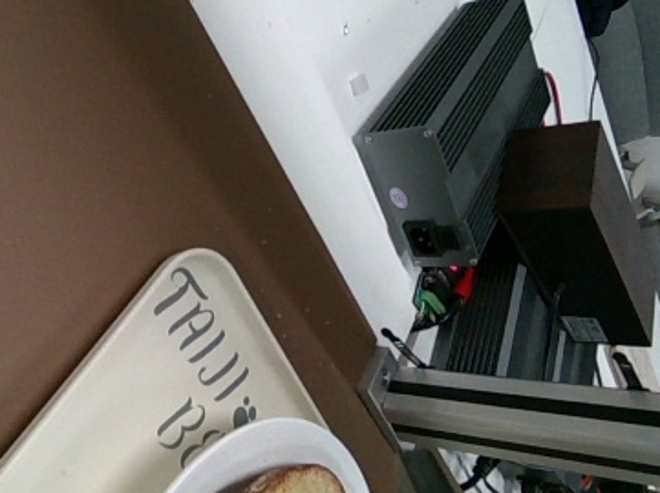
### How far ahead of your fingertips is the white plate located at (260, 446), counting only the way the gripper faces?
~7.0 inches

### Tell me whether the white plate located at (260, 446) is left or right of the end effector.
right

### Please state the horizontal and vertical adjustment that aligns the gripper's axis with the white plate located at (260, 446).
right by 0.9 inches and down by 3.0 inches

